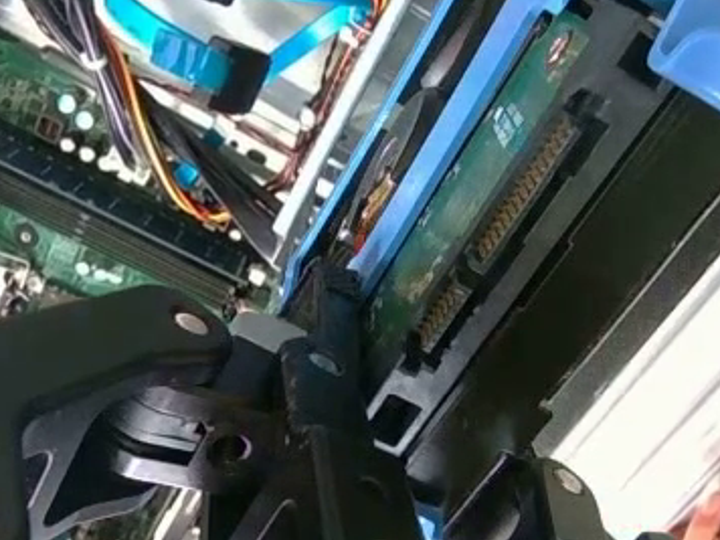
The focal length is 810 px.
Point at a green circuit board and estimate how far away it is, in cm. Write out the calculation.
Location: (522, 132)
Endpoints: (372, 372), (586, 34)
Size in the image = √((586 − 372)² + (372 − 34)²) = 400 px
Physical size ≈ 6.0 cm
Distance = focal length × physical size / size in the image = 810 × 6.0 / 400 = 12.2 cm
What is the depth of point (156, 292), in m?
0.111
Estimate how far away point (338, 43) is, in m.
0.282
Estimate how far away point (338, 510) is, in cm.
8.4
